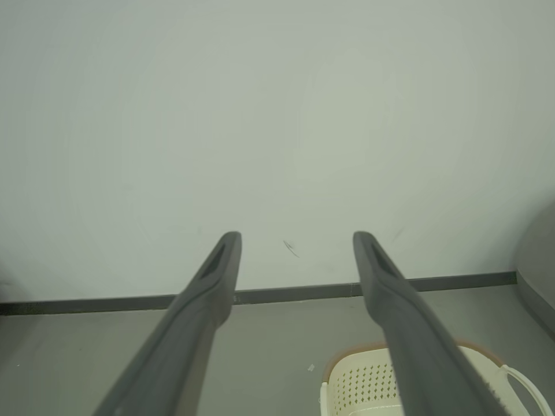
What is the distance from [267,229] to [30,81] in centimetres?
51.2

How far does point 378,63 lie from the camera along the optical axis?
0.463m

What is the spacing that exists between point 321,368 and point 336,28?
25.12 inches

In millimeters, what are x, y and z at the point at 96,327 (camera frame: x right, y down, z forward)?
(-433, 288, 711)

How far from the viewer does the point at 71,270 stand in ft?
2.374

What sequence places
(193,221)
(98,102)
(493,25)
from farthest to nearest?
1. (193,221)
2. (98,102)
3. (493,25)

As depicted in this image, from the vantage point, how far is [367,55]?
45.7cm

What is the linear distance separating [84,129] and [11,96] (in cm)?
13.1

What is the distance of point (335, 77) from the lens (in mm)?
478

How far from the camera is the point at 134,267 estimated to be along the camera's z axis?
0.715m

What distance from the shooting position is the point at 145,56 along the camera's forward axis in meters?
0.476

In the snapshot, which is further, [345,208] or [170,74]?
[345,208]

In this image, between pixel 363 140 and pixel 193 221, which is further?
pixel 193 221

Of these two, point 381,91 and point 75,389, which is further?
point 75,389

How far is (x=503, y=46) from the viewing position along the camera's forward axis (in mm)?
433

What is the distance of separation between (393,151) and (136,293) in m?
0.716

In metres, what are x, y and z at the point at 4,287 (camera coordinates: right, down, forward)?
(-0.703, 0.205, 0.756)

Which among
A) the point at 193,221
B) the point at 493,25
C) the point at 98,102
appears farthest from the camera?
the point at 193,221

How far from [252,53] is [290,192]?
10.59 inches

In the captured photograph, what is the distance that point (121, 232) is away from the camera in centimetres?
66.2

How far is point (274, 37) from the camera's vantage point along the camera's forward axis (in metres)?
0.453

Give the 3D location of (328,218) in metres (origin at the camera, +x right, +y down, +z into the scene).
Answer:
(0.115, 0.024, 0.627)

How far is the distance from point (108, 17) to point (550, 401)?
1024 millimetres
